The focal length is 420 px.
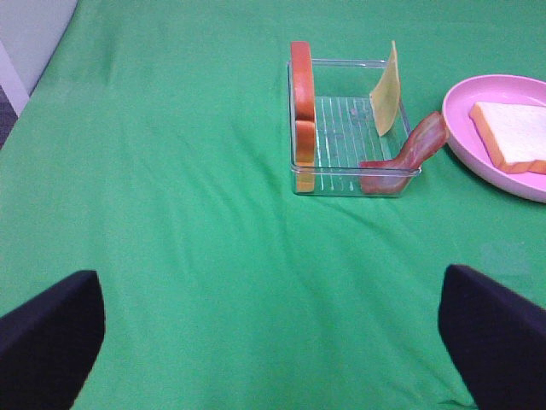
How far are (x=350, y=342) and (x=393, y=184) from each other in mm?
170

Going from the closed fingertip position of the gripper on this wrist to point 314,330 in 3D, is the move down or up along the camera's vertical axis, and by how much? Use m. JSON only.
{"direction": "down", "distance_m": 0.091}

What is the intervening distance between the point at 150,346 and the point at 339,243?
0.641ft

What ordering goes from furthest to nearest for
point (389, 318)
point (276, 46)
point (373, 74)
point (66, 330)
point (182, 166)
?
point (276, 46), point (373, 74), point (182, 166), point (389, 318), point (66, 330)

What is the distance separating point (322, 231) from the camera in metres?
0.427

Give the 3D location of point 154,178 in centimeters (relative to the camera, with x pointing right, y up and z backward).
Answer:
(-12.8, 0.8, -46.3)

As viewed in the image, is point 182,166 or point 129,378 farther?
point 182,166

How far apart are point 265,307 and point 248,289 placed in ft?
0.078

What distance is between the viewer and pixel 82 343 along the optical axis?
0.107 metres

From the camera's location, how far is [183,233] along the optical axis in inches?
16.51

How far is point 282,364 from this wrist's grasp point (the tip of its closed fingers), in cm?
24.8

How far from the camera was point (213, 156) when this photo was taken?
0.489 m

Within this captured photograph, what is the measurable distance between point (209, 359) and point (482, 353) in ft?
0.917

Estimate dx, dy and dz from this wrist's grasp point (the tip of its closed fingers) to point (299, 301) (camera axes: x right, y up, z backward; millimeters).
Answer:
(26, -72, -257)

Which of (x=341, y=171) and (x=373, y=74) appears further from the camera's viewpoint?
(x=373, y=74)

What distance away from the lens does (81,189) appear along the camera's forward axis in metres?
0.450

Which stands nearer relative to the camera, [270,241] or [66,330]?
[66,330]

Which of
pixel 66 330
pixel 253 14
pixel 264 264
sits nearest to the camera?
pixel 66 330

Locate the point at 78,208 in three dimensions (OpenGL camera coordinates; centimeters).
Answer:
(-19.6, -2.3, -43.3)

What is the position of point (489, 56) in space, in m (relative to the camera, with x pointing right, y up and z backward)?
(0.333, 0.198, -0.649)

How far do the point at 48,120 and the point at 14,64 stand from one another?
81 mm

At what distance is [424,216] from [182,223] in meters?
0.253

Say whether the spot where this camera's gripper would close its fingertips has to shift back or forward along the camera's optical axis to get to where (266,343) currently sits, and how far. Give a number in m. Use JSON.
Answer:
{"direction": "forward", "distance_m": 0.232}

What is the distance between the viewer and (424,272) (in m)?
0.403

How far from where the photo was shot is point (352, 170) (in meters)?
0.421

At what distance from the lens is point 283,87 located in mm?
579

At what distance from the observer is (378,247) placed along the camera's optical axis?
0.419 meters
